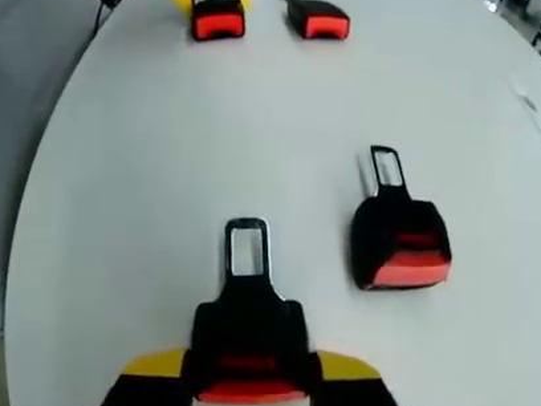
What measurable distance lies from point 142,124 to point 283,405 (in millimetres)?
196

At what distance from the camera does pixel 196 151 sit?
0.170 metres

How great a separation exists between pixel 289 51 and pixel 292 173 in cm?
13.8

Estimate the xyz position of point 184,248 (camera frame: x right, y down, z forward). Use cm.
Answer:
(-4.5, 2.4, 14.1)

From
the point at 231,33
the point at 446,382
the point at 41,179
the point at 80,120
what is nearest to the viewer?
the point at 446,382

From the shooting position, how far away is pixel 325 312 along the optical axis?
13.0 centimetres

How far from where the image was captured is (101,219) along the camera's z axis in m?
0.145

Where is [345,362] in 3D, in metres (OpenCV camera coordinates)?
(0.029, 0.057, 0.088)

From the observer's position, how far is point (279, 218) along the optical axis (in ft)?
0.500

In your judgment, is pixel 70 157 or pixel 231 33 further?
pixel 231 33

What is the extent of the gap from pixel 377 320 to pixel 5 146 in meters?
0.314

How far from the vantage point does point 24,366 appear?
96 mm

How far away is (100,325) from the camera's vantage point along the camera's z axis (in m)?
0.117

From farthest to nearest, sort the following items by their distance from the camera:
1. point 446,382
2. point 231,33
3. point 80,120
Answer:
1. point 231,33
2. point 80,120
3. point 446,382

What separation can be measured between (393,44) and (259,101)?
0.645 ft

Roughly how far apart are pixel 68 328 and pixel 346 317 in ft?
0.495

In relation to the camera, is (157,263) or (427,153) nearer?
(157,263)

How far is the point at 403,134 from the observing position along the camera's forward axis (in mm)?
191

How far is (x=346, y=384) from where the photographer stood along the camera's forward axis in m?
0.075

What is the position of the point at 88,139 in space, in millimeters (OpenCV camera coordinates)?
(-133, -51, 174)

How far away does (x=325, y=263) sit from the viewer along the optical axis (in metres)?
0.142

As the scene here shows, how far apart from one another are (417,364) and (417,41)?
0.348 m

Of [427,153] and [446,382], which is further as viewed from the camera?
[427,153]
